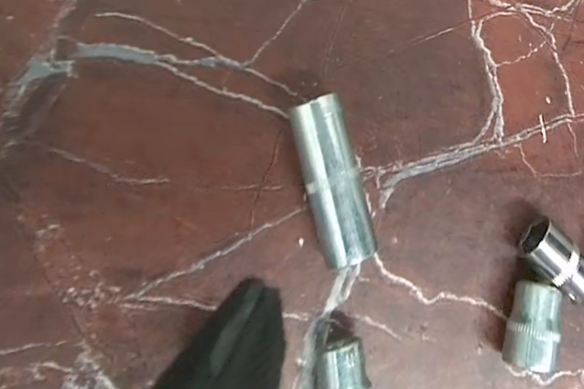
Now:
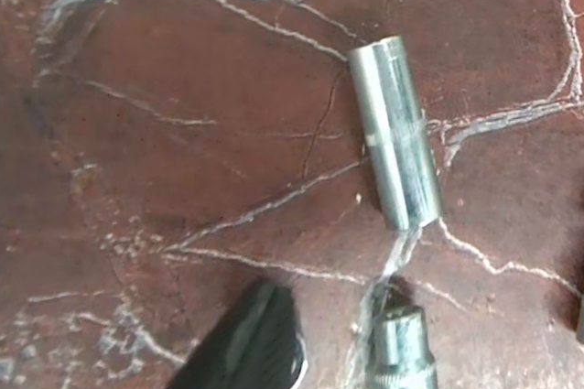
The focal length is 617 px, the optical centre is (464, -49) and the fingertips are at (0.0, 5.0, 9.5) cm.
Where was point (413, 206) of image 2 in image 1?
[350, 246]
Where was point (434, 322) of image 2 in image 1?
[371, 351]
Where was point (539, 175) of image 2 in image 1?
[466, 211]
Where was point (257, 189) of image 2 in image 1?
[207, 239]
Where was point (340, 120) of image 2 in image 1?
[282, 172]
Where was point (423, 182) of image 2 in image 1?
[359, 224]
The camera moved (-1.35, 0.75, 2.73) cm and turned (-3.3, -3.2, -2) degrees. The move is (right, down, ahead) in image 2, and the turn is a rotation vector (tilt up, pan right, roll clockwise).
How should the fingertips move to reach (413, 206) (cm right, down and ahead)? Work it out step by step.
Same point in image 1: (350, 246)
Lens distortion: small
Corrected for the turn = (350, 246) rotated by (3.3, 3.2, 2) degrees = (378, 198)
Shift in x = 378 - 413 = -35 px
Pixels from centre = 378 - 464 = -86 px
Depth = (focal length * move right - pixels from centre * move ahead) / shift = (617 * (-1.35) - (-86) * 2.73) / (-35) = (-832.95 - (-234.78)) / (-35) = -598.17 / (-35) = 17.1 cm
Right of the camera ~ -1.4 cm
Down from the camera ~ 6.6 cm
From the fingertips = (right, down, depth) - fingertips = (-1.4, 6.6, 17.1) - (0.0, 5.0, 9.5) = (-1.4, 1.6, 7.6) cm
Between the fingers? no
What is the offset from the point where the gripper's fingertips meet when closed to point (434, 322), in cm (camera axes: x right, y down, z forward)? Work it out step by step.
Same point in image 1: (371, 351)
Lens distortion: small
Corrected for the turn = (371, 351) rotated by (3.3, 3.2, 2) degrees = (396, 297)
Shift in x = 396 - 434 = -38 px
Pixels from centre = 396 - 464 = -68 px
Depth = (focal length * move right - pixels from centre * move ahead) / shift = (617 * (-1.35) - (-68) * 2.73) / (-38) = (-832.95 - (-185.64)) / (-38) = -647.31 / (-38) = 17.0 cm
Right of the camera ~ -0.8 cm
Down from the camera ~ 9.6 cm
From the fingertips = (right, down, depth) - fingertips = (-0.8, 9.6, 17.0) - (0.0, 5.0, 9.5) = (-0.8, 4.6, 7.5) cm
Between the fingers? no
